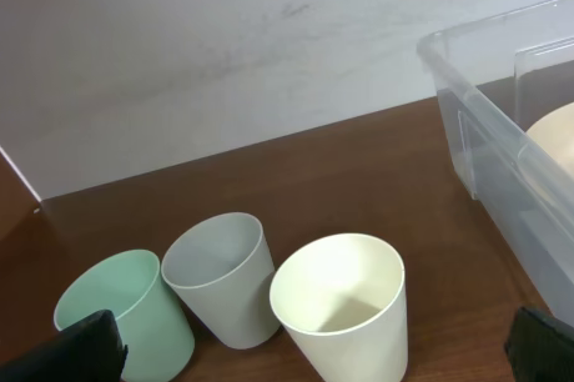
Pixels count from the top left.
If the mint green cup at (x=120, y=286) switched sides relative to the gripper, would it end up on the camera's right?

yes

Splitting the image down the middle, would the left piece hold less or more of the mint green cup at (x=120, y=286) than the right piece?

more

